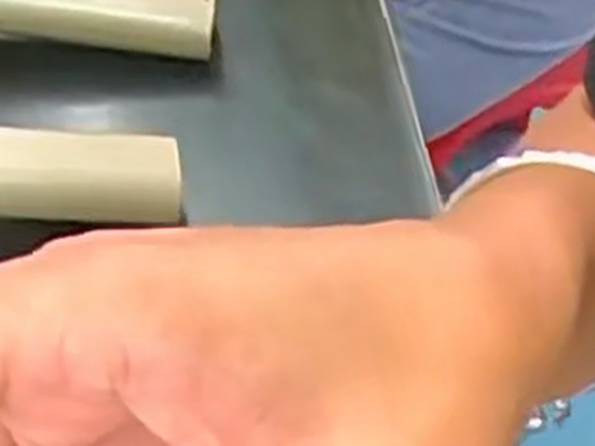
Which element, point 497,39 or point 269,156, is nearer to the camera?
point 269,156

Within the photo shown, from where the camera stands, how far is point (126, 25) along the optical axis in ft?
1.50

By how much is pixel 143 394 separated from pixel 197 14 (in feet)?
1.05

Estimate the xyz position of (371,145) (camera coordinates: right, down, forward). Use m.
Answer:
(0.028, -0.030, 0.459)

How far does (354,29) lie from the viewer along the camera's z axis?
49.5 centimetres

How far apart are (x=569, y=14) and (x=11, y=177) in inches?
19.31

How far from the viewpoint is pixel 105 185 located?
0.40m

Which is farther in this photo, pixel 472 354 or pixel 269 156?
pixel 269 156

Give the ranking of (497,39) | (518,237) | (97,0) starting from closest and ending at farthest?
(518,237), (97,0), (497,39)

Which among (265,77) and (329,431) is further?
(265,77)

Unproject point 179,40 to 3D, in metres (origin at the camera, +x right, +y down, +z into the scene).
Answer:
(-0.047, -0.071, 0.462)

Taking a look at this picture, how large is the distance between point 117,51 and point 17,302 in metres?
0.32

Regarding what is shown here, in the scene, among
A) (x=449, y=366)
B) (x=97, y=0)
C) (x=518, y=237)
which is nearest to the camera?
(x=449, y=366)

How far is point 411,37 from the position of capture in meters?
0.77

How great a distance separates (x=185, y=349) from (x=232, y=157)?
304mm

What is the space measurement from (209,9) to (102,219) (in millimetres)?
102

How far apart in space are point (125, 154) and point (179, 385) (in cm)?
25.8

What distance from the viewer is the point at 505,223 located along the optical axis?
0.735ft

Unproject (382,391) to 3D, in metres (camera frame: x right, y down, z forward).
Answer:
(0.012, 0.024, 0.164)

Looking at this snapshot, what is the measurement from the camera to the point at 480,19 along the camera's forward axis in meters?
0.76

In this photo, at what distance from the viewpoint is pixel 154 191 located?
409 millimetres

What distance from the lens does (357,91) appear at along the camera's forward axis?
480 mm

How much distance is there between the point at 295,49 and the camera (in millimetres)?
483
